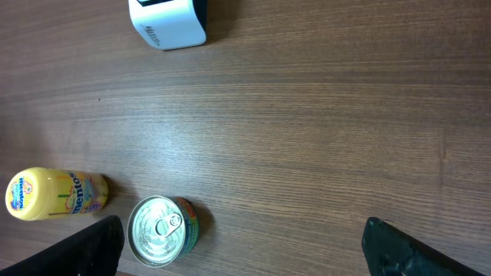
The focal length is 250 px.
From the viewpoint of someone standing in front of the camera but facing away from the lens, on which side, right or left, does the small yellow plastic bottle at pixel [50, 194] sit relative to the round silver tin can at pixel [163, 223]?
left

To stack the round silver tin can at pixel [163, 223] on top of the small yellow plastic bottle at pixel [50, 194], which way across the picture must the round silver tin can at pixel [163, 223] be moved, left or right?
left

